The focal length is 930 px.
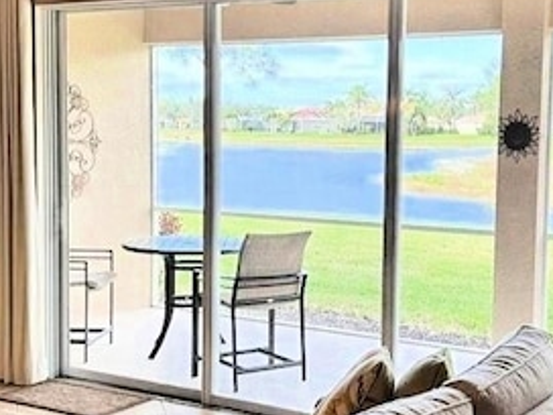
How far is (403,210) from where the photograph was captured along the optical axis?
454cm

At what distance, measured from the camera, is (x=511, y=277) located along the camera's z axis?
173 inches

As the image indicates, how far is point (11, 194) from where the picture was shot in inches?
215

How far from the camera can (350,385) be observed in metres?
2.50

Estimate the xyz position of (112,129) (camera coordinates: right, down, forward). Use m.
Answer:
(-0.99, -0.48, 5.68)

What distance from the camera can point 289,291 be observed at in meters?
5.07

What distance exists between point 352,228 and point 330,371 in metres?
0.83

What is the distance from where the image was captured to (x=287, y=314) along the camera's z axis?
5.11 m

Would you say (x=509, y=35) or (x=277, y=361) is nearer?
(x=509, y=35)

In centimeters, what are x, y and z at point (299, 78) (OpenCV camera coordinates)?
(12, -68, 490)

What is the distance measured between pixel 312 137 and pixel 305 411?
144 cm

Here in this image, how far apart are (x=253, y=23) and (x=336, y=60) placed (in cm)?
52

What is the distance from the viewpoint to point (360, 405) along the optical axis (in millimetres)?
2487

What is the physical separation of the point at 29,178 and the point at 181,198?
902mm

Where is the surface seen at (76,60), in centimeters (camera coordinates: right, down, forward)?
(-122, -90, 567)

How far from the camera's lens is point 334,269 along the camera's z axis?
4.88 meters

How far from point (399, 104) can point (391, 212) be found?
0.53m

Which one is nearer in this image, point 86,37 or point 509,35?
point 509,35

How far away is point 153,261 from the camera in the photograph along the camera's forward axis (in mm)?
5616

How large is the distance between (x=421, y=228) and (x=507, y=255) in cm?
43

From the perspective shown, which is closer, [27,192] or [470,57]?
[470,57]
